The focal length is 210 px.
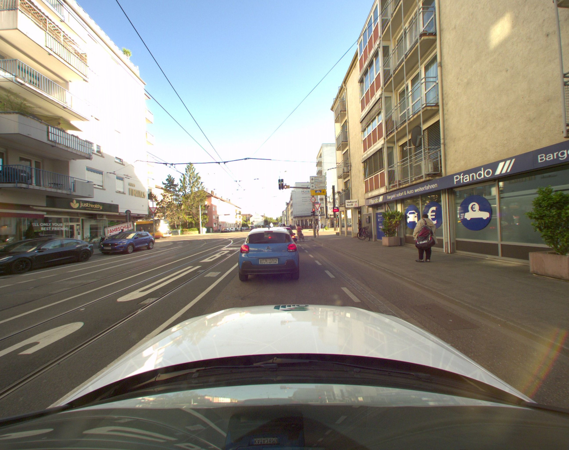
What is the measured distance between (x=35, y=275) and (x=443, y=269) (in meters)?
14.6

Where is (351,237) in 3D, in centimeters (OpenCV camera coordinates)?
(569, 119, 1912)

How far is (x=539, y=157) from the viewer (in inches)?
194

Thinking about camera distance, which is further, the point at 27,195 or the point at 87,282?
the point at 27,195

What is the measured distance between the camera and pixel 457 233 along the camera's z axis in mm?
8059

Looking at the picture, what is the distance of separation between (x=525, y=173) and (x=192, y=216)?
63614 millimetres

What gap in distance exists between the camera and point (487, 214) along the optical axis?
6.84 m

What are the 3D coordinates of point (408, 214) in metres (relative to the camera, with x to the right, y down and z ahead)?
(6.16, -0.47, 10.92)

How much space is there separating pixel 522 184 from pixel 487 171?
14.0ft

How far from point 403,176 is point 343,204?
26.5ft

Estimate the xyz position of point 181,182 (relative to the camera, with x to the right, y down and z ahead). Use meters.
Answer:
(-29.65, -11.15, 58.80)

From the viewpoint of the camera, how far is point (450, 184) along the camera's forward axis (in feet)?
24.6

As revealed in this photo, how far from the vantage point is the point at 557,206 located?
447 centimetres

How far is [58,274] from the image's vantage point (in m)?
8.20

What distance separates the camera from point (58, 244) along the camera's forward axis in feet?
36.3

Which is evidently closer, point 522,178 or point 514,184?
point 522,178

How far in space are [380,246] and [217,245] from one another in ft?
40.7

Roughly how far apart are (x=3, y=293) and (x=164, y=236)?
112ft

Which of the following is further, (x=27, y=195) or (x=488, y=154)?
(x=27, y=195)

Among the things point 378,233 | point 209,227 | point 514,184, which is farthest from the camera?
point 209,227

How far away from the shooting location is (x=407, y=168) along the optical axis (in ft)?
32.1

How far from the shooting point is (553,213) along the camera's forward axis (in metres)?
4.56

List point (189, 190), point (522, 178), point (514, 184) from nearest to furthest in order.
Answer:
point (522, 178)
point (514, 184)
point (189, 190)
